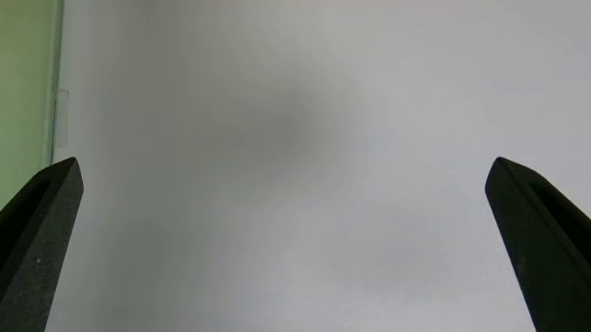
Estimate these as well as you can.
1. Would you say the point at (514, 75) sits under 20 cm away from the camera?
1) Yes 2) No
2) No
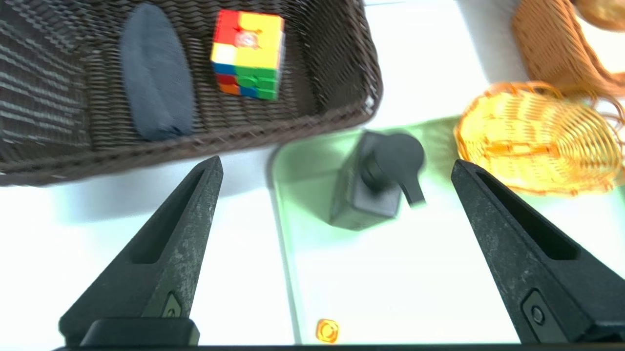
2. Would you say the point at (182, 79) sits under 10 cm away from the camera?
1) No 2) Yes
1) No
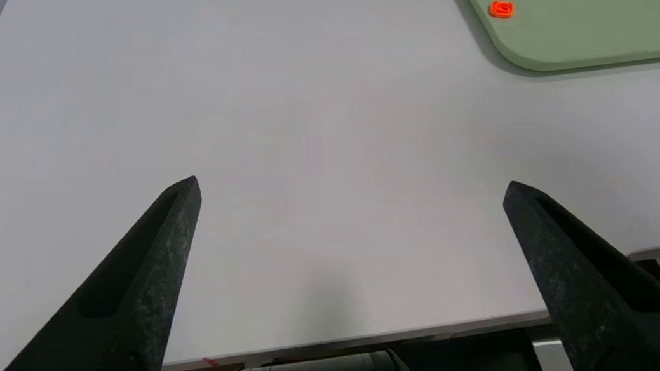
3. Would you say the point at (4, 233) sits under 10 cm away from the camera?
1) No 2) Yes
1) No
